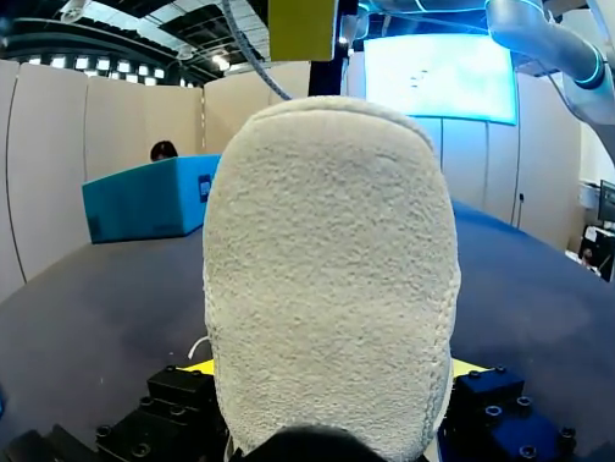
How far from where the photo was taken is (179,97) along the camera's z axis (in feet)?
7.620

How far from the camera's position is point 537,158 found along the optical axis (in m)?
1.639

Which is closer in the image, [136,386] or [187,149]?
[136,386]

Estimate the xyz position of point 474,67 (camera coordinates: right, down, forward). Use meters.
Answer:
(1.010, -1.098, 1.157)

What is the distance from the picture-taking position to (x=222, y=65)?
4482 mm

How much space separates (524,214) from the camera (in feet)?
5.978

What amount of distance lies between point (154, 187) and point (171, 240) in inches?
4.01

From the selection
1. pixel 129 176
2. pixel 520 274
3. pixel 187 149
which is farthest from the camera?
pixel 187 149

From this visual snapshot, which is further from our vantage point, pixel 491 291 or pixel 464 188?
pixel 464 188

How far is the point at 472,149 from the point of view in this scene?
1818 millimetres

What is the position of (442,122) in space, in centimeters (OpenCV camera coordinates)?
(111.7, -96.4, 186.3)

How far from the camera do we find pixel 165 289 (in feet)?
0.790

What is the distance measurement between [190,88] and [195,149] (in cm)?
74.9

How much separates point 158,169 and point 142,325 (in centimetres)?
31.4

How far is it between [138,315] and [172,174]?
0.930 ft

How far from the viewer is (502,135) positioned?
1748mm

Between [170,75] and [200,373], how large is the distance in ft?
18.053

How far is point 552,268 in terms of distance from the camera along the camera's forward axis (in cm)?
22.1

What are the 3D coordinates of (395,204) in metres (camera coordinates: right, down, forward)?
(0.017, -0.005, 0.048)

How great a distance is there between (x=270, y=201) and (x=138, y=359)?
17.2cm

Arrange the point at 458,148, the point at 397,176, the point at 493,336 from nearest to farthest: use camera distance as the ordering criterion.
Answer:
1. the point at 397,176
2. the point at 493,336
3. the point at 458,148

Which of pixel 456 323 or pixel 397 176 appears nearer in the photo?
pixel 397 176

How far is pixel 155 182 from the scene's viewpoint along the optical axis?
1.327ft
